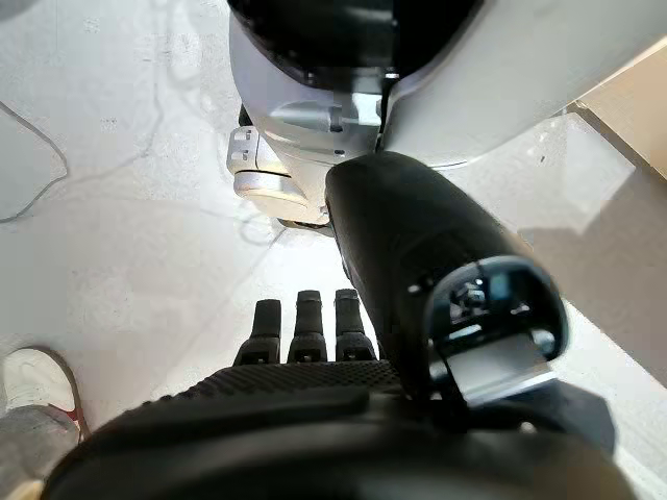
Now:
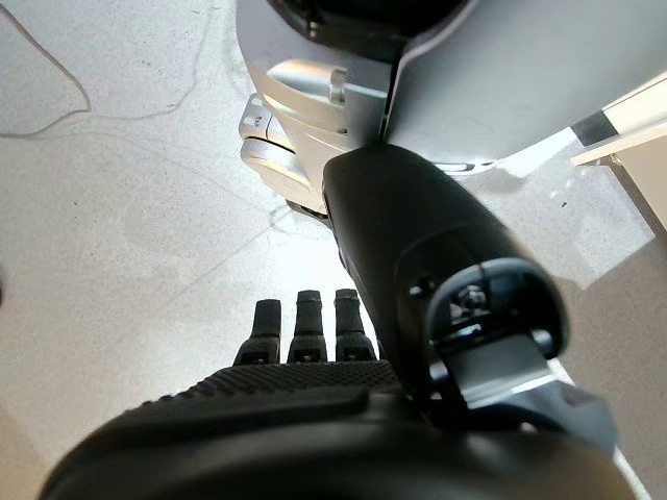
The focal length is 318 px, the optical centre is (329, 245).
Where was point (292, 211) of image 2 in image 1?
[286, 229]
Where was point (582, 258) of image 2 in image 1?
[572, 206]
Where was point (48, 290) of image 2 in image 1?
[68, 362]
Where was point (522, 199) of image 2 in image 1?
[502, 163]
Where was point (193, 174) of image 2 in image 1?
[182, 216]
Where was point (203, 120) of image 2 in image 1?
[180, 161]
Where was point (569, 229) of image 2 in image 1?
[553, 181]
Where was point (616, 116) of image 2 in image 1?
hidden
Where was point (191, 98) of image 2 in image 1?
[162, 143]
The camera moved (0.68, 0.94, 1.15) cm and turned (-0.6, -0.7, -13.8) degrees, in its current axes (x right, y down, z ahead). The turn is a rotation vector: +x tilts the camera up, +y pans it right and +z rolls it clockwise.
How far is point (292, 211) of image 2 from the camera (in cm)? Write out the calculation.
Same point in image 1: (286, 229)
Lens distortion: small
Without the rotation = (286, 229) rotated by (0.6, 0.7, 13.8) degrees = (295, 216)
Shift in y = 216 - 211 = 5 px, too small to triangulate
Estimated depth ≈ 73.0 cm
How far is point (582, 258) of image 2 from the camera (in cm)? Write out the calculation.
Same point in image 1: (572, 206)
Lens distortion: small
Without the rotation = (572, 206) rotated by (0.6, 0.7, 13.8) degrees = (581, 262)
Shift in y = 262 - 258 = 4 px, too small to triangulate
Estimated depth ≈ 76.3 cm
